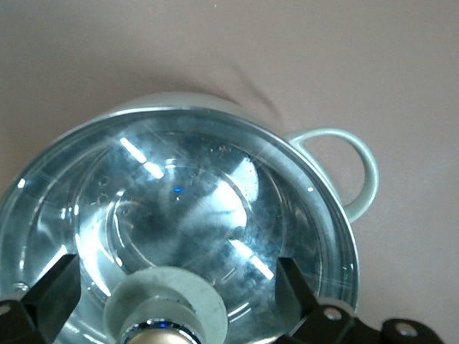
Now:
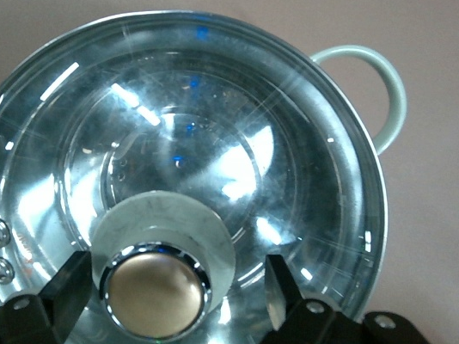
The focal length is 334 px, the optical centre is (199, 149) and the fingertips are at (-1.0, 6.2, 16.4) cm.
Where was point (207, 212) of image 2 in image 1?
[203, 285]
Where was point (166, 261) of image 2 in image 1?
[168, 334]
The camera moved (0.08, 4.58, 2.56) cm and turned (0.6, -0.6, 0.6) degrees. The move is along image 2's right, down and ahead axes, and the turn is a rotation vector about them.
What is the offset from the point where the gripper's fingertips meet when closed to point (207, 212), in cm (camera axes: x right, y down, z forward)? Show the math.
Match in image 1: (203, 285)
Lens distortion: small
Without the rotation = (203, 285) rotated by (-0.6, 0.6, -0.6) degrees = (208, 289)
Disparity in y = 289 - 212 = 77 px
Pixels from centre = 289 - 149 = 140 px
Depth = (focal length * move down - pixels from centre * move ahead) / disparity = (334 * 4.58 - 140 * 2.56) / 77 = (1529.72 - 358.4) / 77 = 1171.32 / 77 = 15.2 cm
Right of the camera = (x - centre x) * depth / focal length = (207 - 199) * 15.2 / 334 = 0.4 cm
Down from the camera = (y - centre y) * depth / focal length = (212 - 149) * 15.2 / 334 = 2.9 cm
From the fingertips = (right, down, depth) - fingertips = (0.4, 2.9, 15.2) - (-1.0, 6.2, 16.4) = (1.4, -3.3, -1.2) cm
If I closed now, would that point be between the fingertips? no
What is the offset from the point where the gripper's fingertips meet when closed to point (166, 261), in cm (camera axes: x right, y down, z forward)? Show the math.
Match in image 1: (168, 334)
Lens distortion: small
Without the rotation = (168, 334) rotated by (-0.6, 0.6, -0.6) degrees = (173, 339)
Disparity in y = 339 - 261 = 78 px
Pixels from centre = 339 - 149 = 190 px
Depth = (focal length * move down - pixels from centre * move ahead) / disparity = (334 * 4.58 - 190 * 2.56) / 78 = (1529.72 - 486.4) / 78 = 1043.32 / 78 = 13.4 cm
Right of the camera = (x - centre x) * depth / focal length = (166 - 199) * 13.4 / 334 = -1.3 cm
Down from the camera = (y - centre y) * depth / focal length = (261 - 149) * 13.4 / 334 = 4.5 cm
From the fingertips = (right, down, depth) - fingertips = (-1.3, 4.5, 13.4) - (-1.0, 6.2, 16.4) = (-0.3, -1.7, -3.0) cm
If I closed now, would that point be between the fingertips? no
